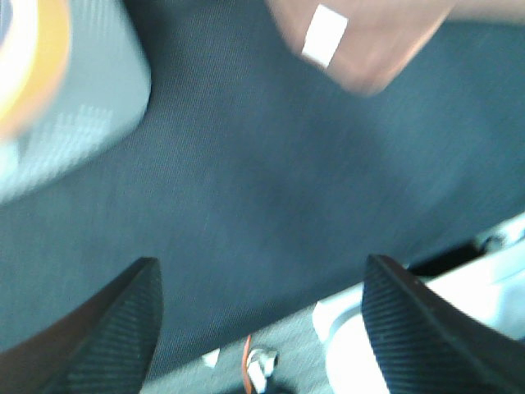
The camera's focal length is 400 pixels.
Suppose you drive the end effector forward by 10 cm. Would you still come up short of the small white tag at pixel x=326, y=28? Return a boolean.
true
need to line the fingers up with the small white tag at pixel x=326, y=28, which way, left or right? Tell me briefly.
The small white tag at pixel x=326, y=28 is positioned to the gripper's right.
